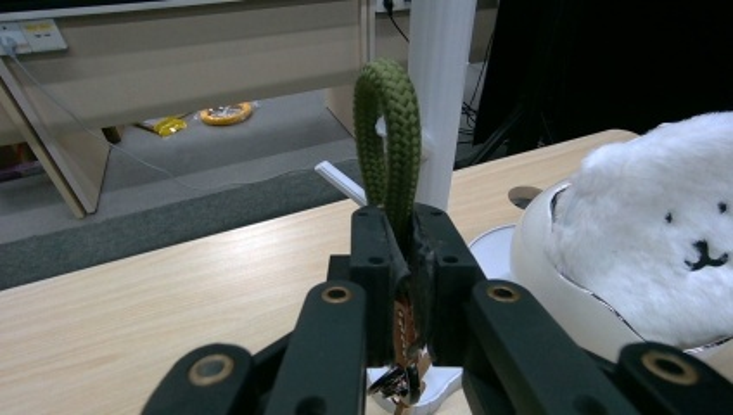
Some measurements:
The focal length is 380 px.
Q: Along the viewing direction, how far away is the thin side peg seen at (339, 180)? Measure in cm.
A: About 17.7 cm from the camera.
Q: What's the camera depth reading for the spot at (208, 158)? Measure in cm.
A: I'd say 175.0 cm.
Q: I'd like the distance from the camera to the spot at (54, 313). Measure in cm.
A: It's 30.7 cm away.
Q: Which is the more faraway one, the spot at (223, 310) or the spot at (433, 54)?
A: That's the spot at (223, 310).
Q: Depth-wise, how much farther is the spot at (552, 18) than the spot at (521, 227)? Measure in cm.
A: Roughly 88.7 cm.
Q: Please verify whether the lens is less than 6 cm from the spot at (426, 300). Write 1 for yes and 0 for no.
A: 0
